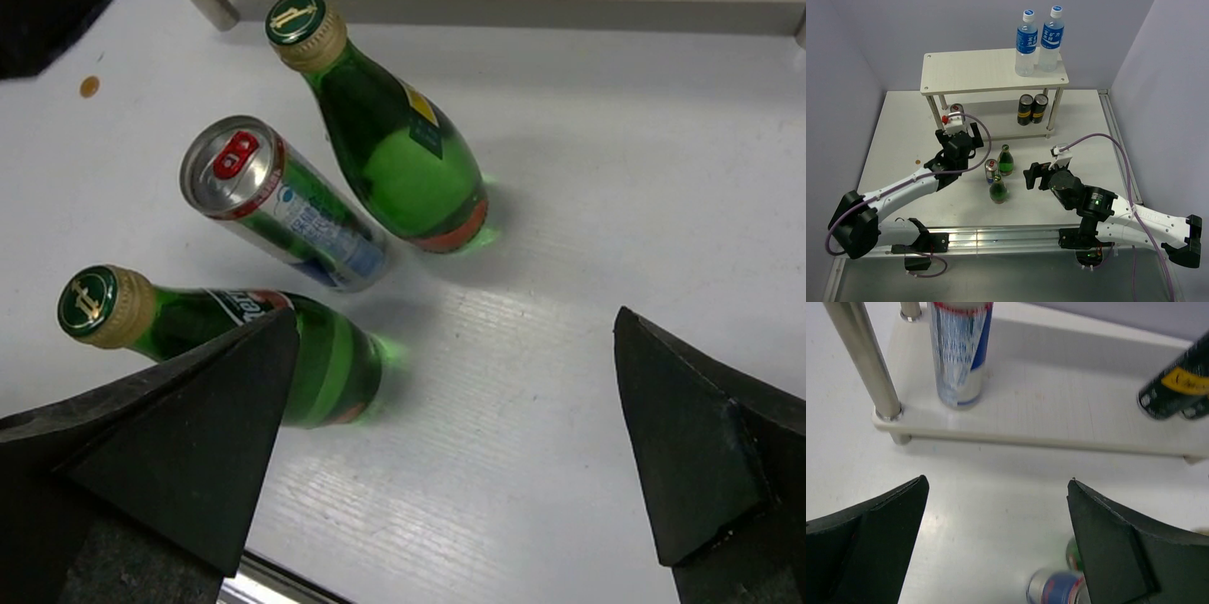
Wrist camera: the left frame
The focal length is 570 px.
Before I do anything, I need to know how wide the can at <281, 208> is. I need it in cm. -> Approx. 4.8 cm
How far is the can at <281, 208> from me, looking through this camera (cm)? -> Approx. 26.8 cm
